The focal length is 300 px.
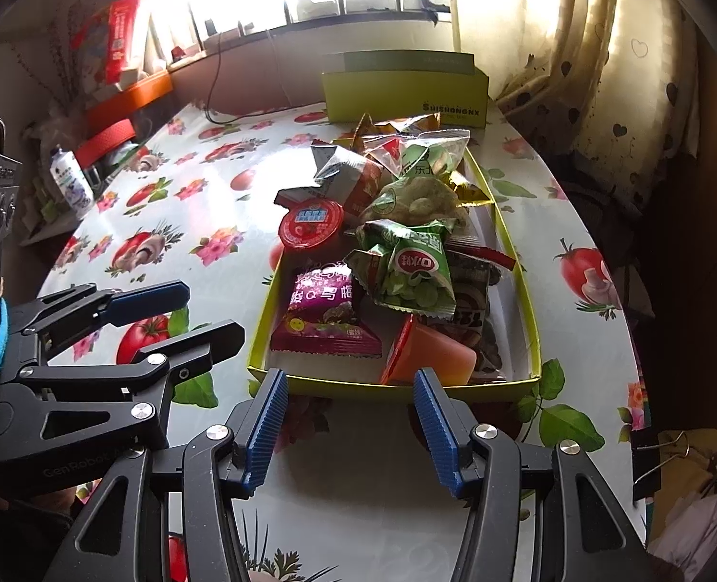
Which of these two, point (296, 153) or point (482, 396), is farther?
point (296, 153)

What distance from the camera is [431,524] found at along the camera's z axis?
4.36 inches

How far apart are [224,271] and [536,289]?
0.845 feet

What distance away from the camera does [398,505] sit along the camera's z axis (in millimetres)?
120

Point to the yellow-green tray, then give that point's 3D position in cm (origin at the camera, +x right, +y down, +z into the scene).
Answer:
(534, 336), at (9.4, 2.4, 13.7)

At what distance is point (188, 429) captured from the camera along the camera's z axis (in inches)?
6.02

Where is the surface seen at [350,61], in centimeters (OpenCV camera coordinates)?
(-0.9, -36.7, 36.8)

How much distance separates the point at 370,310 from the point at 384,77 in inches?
16.30

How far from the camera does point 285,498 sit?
0.412ft

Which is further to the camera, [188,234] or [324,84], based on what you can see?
[324,84]

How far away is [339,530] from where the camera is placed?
113 mm

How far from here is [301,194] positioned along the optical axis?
20.8 centimetres

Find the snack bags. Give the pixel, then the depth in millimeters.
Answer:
[412,269], 134 millimeters

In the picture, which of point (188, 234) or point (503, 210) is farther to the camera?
point (188, 234)

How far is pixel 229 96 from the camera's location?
661mm

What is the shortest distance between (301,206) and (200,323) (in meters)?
0.119

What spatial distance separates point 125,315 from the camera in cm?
13.0

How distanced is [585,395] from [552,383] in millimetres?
28

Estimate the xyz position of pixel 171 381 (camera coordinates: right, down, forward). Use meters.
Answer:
(-0.072, 0.035, 0.093)
